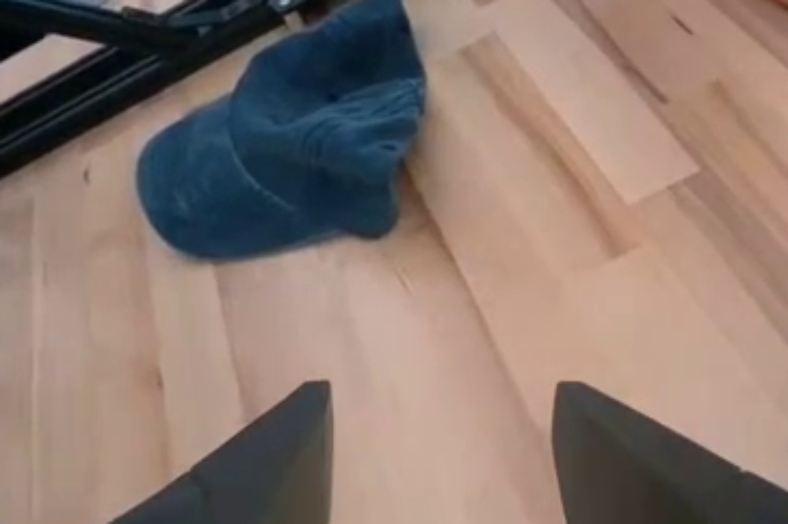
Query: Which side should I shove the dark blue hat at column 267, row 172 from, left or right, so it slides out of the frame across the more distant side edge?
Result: left
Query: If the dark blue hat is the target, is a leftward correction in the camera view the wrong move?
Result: no
